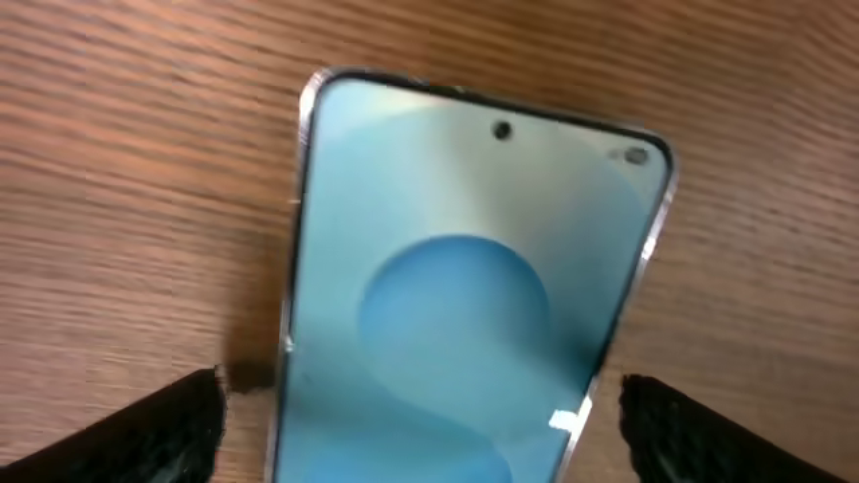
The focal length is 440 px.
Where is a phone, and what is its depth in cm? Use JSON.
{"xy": [485, 201], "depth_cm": 8.9}
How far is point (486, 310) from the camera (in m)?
0.097
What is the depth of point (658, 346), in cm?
10.8
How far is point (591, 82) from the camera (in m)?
0.085
